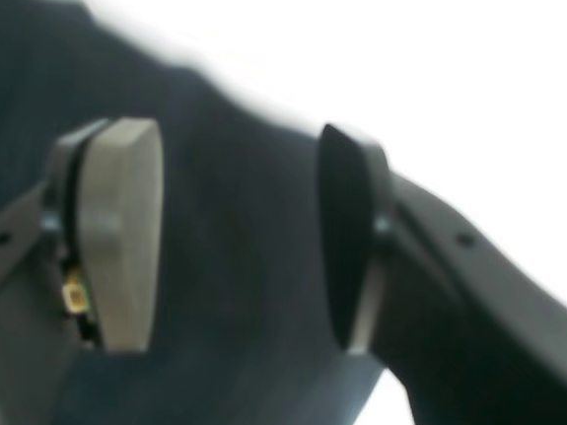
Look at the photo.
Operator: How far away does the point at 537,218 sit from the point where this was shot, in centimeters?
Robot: About 22.4 centimeters from the camera.
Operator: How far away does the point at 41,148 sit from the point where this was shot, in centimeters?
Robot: About 19.1 centimeters from the camera.
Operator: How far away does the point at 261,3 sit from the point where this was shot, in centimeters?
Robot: About 23.2 centimeters from the camera.
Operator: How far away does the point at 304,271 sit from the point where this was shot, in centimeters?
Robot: About 19.3 centimeters from the camera.
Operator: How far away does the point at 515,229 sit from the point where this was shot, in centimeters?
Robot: About 22.3 centimeters from the camera.
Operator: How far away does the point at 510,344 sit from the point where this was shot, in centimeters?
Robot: About 6.4 centimeters from the camera.
